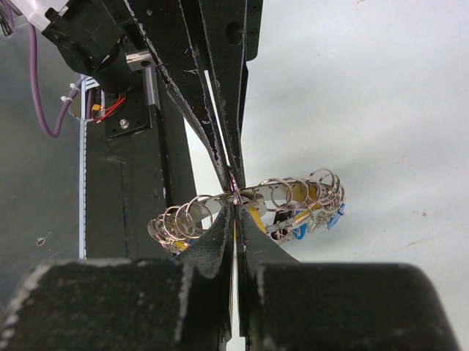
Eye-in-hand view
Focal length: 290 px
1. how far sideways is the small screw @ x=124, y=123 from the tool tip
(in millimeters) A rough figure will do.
171 mm left
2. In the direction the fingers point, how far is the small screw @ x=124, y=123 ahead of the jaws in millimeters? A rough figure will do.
~256 mm
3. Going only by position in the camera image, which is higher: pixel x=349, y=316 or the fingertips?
the fingertips
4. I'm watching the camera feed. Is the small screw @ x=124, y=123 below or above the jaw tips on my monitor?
above
